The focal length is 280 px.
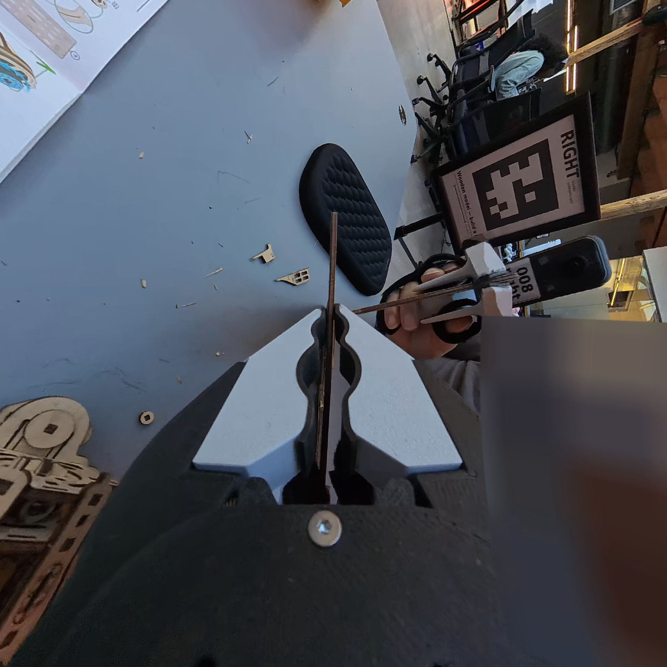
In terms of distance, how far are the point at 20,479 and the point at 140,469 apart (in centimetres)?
4.5

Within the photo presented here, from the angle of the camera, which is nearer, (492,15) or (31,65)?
(31,65)

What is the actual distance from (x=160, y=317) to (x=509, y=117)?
3.199 meters

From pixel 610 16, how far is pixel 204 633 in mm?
8214

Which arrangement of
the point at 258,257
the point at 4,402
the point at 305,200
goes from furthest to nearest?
the point at 305,200 > the point at 258,257 > the point at 4,402

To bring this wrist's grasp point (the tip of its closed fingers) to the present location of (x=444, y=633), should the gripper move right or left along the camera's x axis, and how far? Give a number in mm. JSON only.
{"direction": "right", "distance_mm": 16}

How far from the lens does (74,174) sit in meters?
0.149

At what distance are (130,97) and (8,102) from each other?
2.70 inches

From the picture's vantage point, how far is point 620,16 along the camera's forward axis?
454.3cm

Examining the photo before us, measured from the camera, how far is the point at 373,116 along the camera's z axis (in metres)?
0.441

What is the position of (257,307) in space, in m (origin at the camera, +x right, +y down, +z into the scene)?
(-0.066, -0.022, 0.241)

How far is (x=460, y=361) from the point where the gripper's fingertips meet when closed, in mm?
324

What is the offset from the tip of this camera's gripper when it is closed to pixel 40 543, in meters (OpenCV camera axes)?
(-0.083, 0.075, -0.073)

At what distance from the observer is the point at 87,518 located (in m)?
0.089

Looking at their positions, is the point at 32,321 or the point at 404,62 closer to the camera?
the point at 32,321

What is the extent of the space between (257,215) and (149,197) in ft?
0.287

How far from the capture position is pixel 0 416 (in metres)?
0.108

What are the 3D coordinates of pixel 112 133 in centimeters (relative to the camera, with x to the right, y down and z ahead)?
(-13.0, -11.8, 16.4)

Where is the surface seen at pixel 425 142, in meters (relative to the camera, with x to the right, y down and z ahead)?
(0.949, -1.976, 2.903)

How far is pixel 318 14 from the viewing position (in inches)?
13.21

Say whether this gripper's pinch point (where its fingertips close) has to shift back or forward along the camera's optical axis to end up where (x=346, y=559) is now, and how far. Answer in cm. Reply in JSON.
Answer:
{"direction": "back", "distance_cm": 10.6}

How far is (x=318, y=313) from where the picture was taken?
123 mm

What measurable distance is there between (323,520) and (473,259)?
6.54 inches

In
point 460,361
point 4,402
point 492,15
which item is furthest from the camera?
point 492,15

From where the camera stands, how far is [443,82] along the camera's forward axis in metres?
3.717

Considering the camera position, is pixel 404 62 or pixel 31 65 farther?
pixel 404 62

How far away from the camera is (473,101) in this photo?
2.484 meters
